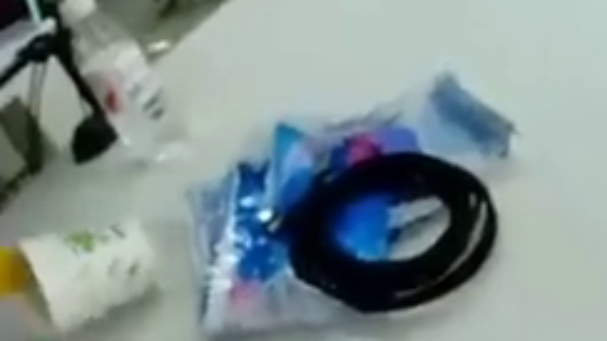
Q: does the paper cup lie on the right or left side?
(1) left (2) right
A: (1) left
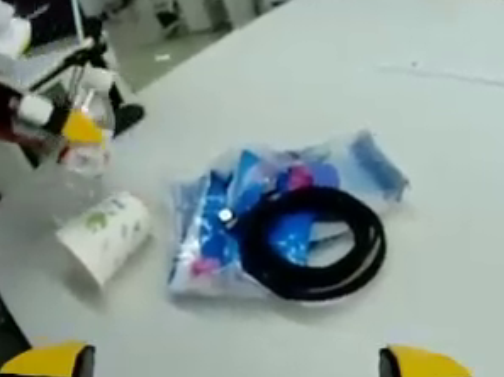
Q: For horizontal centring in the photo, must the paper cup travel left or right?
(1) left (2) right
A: (2) right
